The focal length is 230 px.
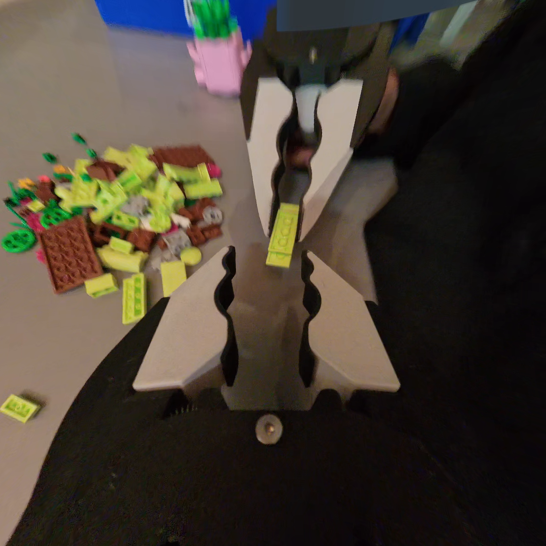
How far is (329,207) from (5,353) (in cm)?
26.3

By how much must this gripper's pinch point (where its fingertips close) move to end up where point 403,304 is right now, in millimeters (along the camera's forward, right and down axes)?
(13, 95, 37)

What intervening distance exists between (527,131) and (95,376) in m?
0.241

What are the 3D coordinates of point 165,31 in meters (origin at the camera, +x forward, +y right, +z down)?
(0.337, -0.158, -0.355)

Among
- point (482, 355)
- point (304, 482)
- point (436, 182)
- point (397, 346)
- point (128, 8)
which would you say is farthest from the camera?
point (128, 8)

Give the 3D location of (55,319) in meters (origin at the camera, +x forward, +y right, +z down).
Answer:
(0.149, -0.141, 0.030)

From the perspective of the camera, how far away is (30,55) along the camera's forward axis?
0.267 meters

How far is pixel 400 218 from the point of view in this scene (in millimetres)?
194

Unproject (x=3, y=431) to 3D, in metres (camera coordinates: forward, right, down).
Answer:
(0.122, -0.143, 0.084)

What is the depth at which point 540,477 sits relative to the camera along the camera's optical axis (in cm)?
9.1

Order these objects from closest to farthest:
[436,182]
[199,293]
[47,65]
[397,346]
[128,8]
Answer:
[397,346], [199,293], [436,182], [47,65], [128,8]

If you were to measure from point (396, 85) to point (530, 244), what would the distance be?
185 mm

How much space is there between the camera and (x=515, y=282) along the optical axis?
0.127 m

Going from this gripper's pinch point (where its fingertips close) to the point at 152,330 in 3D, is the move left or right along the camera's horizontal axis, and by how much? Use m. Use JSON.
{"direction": "left", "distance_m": 0.041}

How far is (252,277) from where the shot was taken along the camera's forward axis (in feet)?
0.605

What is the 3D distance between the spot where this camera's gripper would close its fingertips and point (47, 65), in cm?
36.1

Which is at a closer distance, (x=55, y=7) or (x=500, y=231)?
(x=500, y=231)

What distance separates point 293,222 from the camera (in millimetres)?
157

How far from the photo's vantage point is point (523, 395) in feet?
0.342

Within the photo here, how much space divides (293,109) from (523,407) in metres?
0.197

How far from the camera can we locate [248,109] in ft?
0.498

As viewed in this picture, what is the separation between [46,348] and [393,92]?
0.341m

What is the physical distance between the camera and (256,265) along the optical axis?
0.623 ft

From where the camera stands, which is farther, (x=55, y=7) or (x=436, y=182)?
(x=55, y=7)

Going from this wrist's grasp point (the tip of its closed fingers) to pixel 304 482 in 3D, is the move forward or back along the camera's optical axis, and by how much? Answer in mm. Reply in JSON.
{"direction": "back", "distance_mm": 110}

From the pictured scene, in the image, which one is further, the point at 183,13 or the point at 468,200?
the point at 183,13

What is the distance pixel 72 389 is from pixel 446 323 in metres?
0.231
